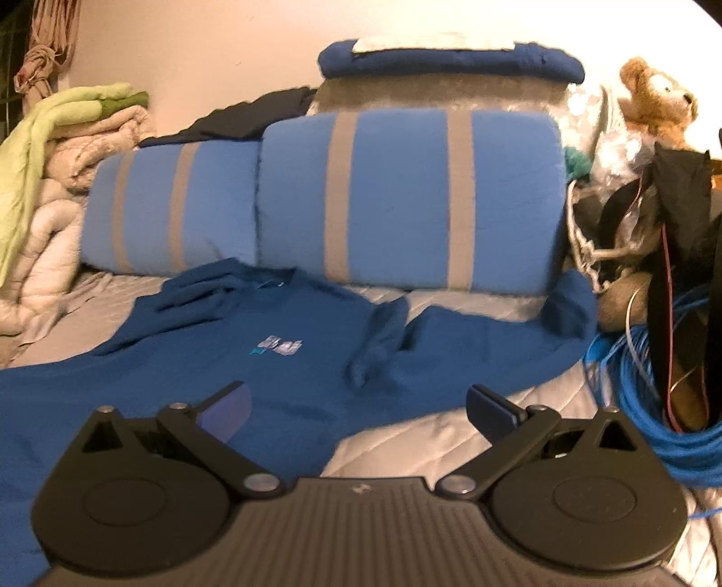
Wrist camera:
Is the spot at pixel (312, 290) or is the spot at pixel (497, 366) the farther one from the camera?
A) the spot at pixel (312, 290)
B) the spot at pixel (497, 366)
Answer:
A) the spot at pixel (312, 290)
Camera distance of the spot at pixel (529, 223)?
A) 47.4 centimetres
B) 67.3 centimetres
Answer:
A) 47.4 centimetres
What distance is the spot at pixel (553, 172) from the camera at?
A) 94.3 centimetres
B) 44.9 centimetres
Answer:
B) 44.9 centimetres
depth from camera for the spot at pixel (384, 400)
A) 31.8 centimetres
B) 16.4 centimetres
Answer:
A) 31.8 centimetres
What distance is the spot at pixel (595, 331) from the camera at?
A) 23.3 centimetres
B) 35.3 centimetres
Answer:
B) 35.3 centimetres
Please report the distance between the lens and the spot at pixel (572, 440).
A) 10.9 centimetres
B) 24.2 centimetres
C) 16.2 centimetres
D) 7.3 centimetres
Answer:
D) 7.3 centimetres
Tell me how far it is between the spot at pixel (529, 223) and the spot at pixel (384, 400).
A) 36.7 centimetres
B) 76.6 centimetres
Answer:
A) 36.7 centimetres
